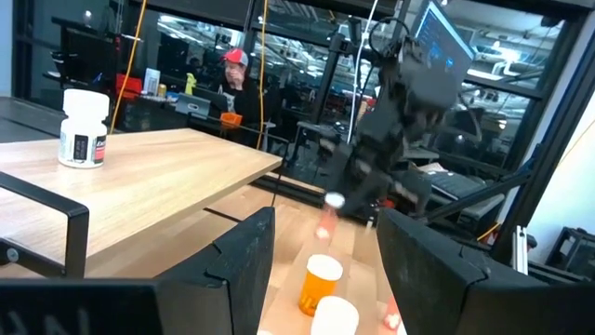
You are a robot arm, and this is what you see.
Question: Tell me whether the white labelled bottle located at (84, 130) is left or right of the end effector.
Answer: Left.

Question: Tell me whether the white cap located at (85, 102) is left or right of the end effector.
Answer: Left.

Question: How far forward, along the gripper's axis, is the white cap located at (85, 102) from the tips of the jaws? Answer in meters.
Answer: 0.171 meters.

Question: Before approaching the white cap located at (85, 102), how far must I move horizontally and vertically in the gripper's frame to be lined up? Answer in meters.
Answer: 0.200 meters to the left / 0.022 meters up.

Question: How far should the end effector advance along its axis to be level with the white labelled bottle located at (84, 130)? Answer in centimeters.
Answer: 16.7 centimeters.

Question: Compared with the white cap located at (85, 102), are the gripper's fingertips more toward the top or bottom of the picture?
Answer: Bottom.

